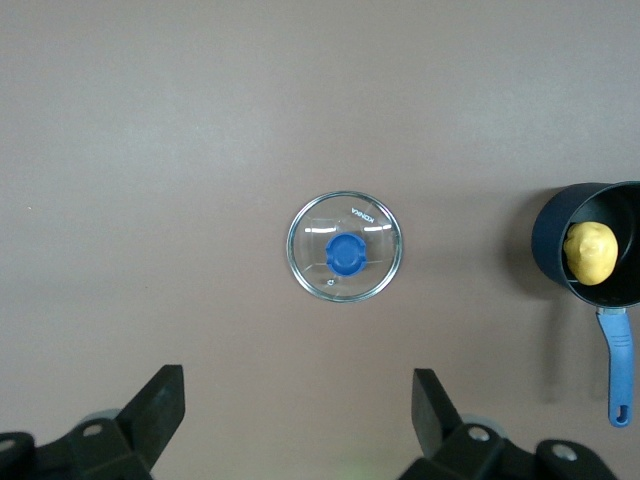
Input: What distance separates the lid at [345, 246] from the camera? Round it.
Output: Around 52 cm
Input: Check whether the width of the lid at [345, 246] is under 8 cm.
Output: No
